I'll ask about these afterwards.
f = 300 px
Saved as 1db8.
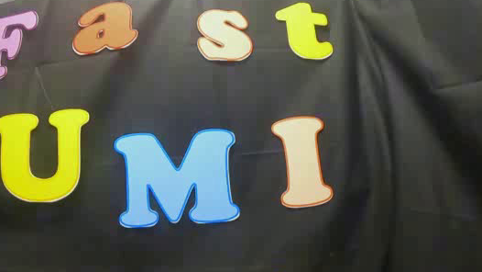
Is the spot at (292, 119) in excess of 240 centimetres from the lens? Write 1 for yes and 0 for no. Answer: 0
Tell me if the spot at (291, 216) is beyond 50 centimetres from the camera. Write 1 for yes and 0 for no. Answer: 1
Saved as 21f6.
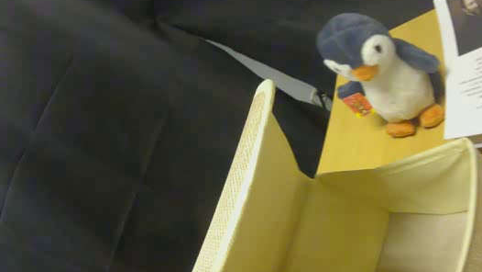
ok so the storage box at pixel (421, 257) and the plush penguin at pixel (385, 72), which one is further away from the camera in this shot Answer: The plush penguin.
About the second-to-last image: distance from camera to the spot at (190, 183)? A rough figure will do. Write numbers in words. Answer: Eighty-nine centimetres.
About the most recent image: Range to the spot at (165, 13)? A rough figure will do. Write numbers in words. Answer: Ninety-seven centimetres.
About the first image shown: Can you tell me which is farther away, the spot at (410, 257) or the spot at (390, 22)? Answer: The spot at (390, 22).
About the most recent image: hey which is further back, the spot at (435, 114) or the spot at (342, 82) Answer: The spot at (342, 82).
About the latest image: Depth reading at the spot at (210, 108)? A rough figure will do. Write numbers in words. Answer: One hundred four centimetres.
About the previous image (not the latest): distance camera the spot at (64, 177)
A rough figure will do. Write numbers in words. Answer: Eighty-three centimetres.
